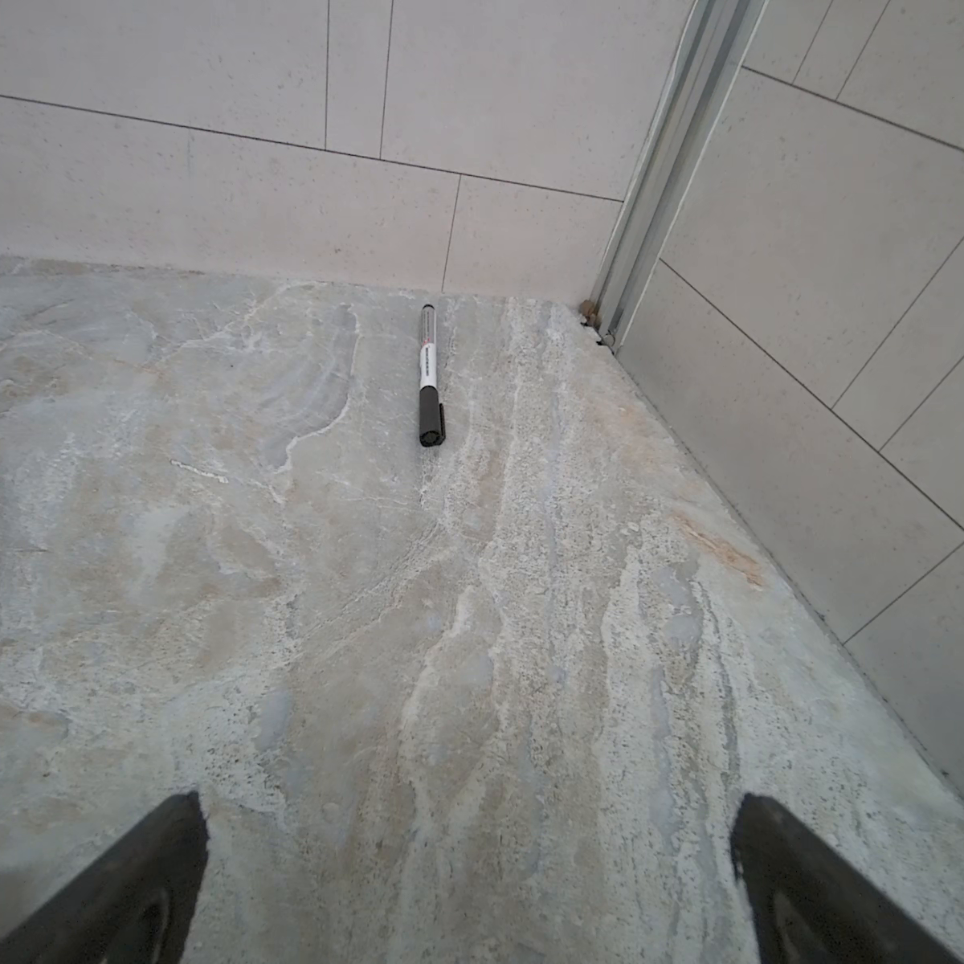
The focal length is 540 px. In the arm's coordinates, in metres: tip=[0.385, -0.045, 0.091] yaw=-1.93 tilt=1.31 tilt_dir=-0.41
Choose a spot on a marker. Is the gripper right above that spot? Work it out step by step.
Marker: at (430, 410)
Where the gripper would land: (410, 937)
Error right in the picture ≈ -0.007 m (measured parallel to the ground, though from here the point appears right of the landing spot)
Error up in the picture ≈ 0.225 m
Picture right, in the arm's axes = (cos(yaw), sin(yaw)) = (cos(-1.93), sin(-1.93)) = (-0.352, -0.936)
Picture up, in the arm's axes = (-sin(yaw), cos(yaw)) = (0.936, -0.352)
Move = error right × picture right + error up × picture up = -0.007 × (-0.352, -0.936) + 0.225 × (0.936, -0.352) = (0.213, -0.073) m
Goal = tip + move = (0.385, -0.045) + (0.213, -0.073) = (0.598, -0.118) m
Distance to move = √(0.213² + (-0.073)²) = 0.225 m
Lined up (within 0.02 m)? 0.225 ≥ 0.02, so no
